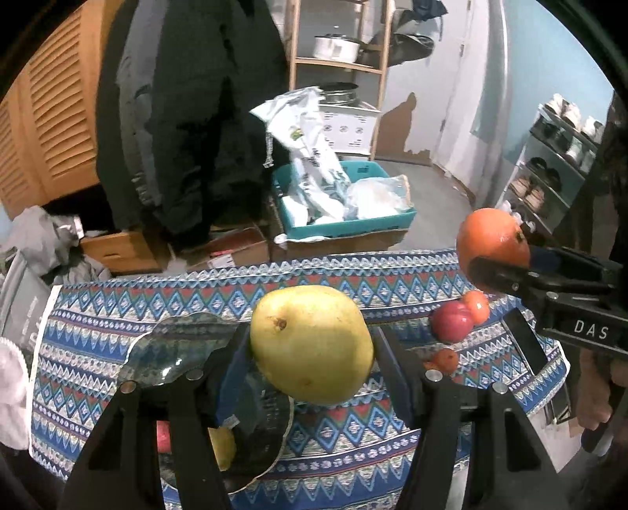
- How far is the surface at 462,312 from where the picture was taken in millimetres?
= 326
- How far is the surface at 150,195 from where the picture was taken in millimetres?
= 476
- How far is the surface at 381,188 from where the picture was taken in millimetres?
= 592
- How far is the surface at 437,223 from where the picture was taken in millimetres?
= 1200
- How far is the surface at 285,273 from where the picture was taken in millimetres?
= 394
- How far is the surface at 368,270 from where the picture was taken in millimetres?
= 415
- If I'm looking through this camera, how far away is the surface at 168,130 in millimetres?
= 355
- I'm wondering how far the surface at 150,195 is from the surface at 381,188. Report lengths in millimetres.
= 590
